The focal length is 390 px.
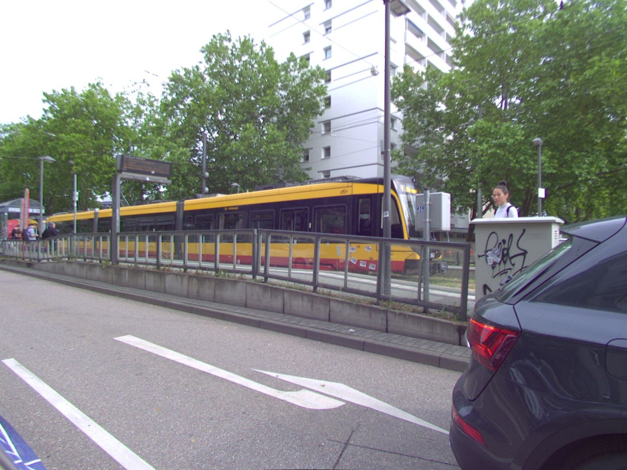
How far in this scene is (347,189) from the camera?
1311 centimetres

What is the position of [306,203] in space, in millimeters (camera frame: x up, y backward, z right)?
(1099, -14204, -254)

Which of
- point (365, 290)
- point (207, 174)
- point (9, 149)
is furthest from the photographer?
point (9, 149)

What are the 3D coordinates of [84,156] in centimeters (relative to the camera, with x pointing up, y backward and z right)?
(748, -3831, -2252)

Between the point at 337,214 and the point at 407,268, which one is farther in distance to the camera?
the point at 337,214

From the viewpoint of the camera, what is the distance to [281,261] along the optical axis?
14953mm

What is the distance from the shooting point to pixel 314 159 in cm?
4478

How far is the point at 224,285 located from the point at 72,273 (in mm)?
8484

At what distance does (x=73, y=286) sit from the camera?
11.7 meters

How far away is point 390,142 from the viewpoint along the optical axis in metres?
5.69

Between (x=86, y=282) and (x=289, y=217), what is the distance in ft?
23.0

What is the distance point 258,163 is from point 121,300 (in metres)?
29.9

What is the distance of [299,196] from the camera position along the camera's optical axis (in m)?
14.5

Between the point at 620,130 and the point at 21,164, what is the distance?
2402 inches

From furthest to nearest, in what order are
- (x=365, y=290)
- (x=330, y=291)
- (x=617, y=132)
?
1. (x=617, y=132)
2. (x=330, y=291)
3. (x=365, y=290)

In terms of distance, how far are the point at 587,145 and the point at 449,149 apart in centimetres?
994

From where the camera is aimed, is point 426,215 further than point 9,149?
No

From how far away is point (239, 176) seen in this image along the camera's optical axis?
122 feet

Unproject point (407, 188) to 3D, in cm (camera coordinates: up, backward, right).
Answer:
(139, -1214, 292)

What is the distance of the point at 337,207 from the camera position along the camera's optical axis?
1324cm

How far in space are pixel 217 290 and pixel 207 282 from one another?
421 mm

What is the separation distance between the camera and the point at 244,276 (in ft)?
24.8

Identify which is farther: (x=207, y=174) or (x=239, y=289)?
(x=207, y=174)
